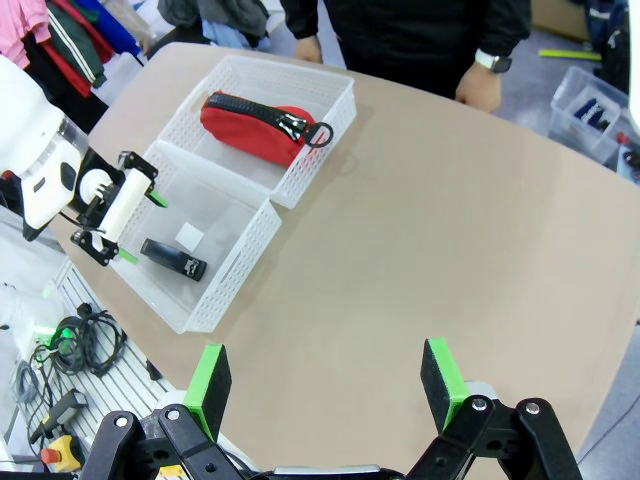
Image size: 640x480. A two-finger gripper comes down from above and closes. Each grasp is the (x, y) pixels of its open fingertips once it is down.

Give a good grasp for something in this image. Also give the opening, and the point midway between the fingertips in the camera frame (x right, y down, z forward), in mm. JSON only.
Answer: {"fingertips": [[168, 275], [181, 245]], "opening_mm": 52, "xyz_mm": [-231, 22, 548]}

